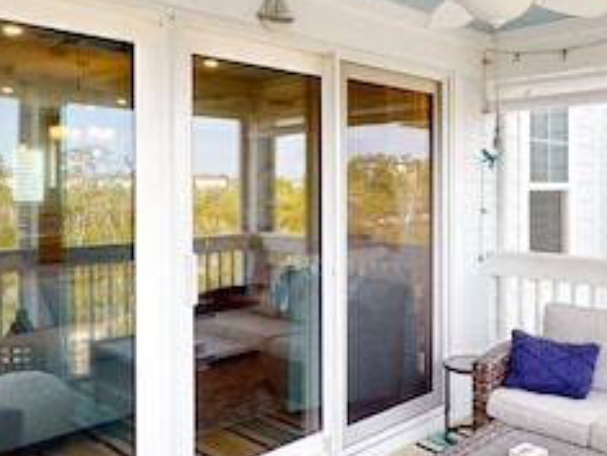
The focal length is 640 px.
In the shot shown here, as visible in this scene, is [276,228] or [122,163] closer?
[122,163]

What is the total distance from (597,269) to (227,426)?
2.38 metres

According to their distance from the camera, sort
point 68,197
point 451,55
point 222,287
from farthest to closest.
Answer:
point 451,55 > point 222,287 > point 68,197

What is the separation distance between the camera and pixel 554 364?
3.33 m

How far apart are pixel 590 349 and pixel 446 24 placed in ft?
6.66

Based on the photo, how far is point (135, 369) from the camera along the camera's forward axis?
9.82 ft

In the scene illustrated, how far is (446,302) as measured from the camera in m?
4.23

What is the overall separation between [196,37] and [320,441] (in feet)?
7.44

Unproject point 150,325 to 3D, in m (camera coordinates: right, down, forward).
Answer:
(-0.62, 0.42, 3.00)

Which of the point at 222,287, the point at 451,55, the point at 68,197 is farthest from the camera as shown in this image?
the point at 451,55

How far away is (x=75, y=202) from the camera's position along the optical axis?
2.83 metres

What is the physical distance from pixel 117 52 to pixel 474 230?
2.62m

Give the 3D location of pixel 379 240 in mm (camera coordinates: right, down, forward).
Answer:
(507, 74, 3956)

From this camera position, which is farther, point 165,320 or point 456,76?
point 456,76

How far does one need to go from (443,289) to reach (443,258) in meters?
0.21

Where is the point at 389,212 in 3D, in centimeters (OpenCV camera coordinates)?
(58, -10, 399)

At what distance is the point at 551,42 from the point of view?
3.95 metres

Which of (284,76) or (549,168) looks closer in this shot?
(284,76)

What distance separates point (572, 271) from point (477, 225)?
0.75 m

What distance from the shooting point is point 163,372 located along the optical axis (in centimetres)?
304

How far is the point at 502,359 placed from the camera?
11.6 ft

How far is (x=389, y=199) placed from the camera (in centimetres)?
399

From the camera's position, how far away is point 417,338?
13.8 ft
